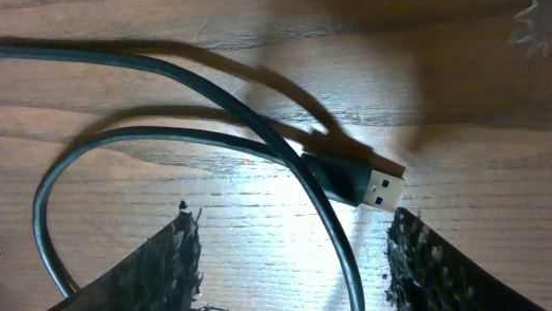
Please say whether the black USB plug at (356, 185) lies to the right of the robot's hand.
Yes.
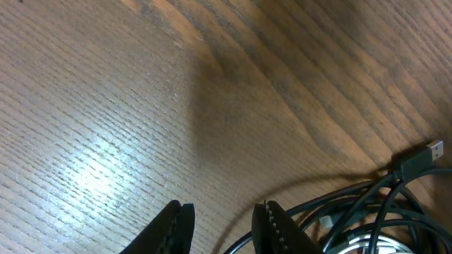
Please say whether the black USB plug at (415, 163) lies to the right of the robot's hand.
Yes.
